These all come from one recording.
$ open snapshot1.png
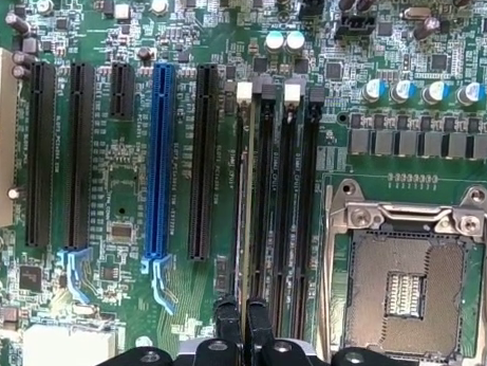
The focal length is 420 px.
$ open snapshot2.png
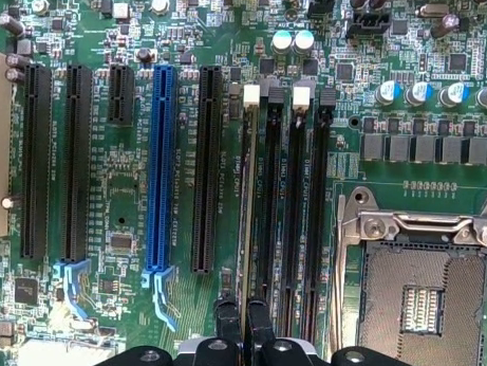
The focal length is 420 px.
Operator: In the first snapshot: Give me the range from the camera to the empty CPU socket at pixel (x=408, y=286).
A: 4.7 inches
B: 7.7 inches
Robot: B
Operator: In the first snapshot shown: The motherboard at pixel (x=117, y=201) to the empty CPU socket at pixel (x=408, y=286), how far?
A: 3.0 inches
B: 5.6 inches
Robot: B
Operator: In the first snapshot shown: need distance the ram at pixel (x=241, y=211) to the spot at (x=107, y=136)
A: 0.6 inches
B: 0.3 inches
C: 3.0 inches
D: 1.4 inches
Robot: C
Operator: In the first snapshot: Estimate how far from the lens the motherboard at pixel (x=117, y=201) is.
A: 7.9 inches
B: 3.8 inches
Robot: A
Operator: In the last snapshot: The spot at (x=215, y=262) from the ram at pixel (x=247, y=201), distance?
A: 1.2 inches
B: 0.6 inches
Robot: A
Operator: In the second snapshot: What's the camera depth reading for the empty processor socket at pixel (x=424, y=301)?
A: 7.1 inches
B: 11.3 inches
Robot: A
